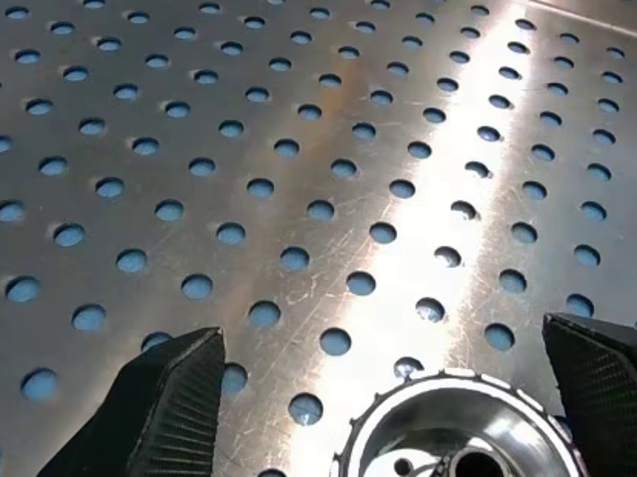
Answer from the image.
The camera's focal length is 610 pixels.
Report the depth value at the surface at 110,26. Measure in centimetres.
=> 21.8 centimetres
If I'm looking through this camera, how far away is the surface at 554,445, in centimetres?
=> 10.1 centimetres
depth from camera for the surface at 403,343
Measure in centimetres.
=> 14.4 centimetres
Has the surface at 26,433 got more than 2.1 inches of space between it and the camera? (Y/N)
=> Y
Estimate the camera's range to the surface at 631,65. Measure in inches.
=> 9.2 inches
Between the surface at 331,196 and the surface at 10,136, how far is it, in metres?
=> 0.095 metres
